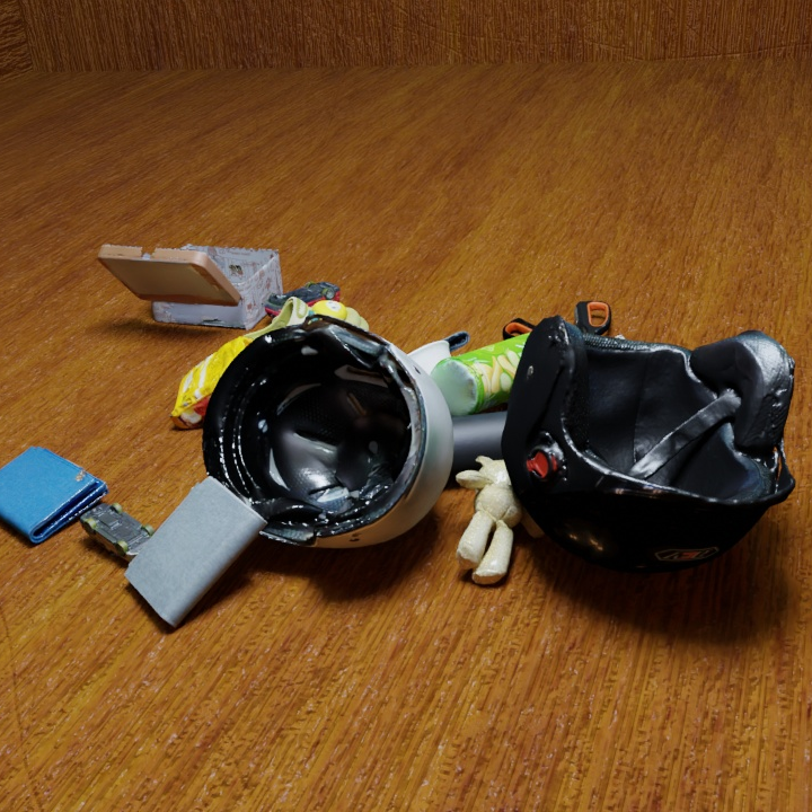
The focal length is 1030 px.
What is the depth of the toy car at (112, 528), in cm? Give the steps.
Edge pixels: (81, 514), (137, 554)
Actual size ≈ 7.0 cm
Size in pixels = √((137 - 81)² + (554 - 514)²) = 69 px
Depth = focal length × actual size / size in pixels = 1030 × 7.0 / 69 = 104.5 cm
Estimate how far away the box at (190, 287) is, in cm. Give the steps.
Edge pixels: (97, 257), (280, 267)
Actual size ≈ 26.8 cm
Size in pixels = √((280 - 97)² + (267 - 257)²) = 183 px
Depth = focal length × actual size / size in pixels = 1030 × 26.8 / 183 = 150.8 cm
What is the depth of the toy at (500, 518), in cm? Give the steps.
Edge pixels: (487, 457), (487, 585)
Actual size ≈ 12.5 cm
Size in pixels = 585 - 457 = 128 px
Depth = focal length × actual size / size in pixels = 1030 × 12.5 / 128 = 100.6 cm
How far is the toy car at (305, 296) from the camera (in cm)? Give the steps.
Edge pixels: (265, 306), (339, 288)
Actual size ≈ 11.2 cm
Size in pixels = √((339 - 265)² + (306 - 288)²) = 76 px
Depth = focal length × actual size / size in pixels = 1030 × 11.2 / 76 = 151.8 cm
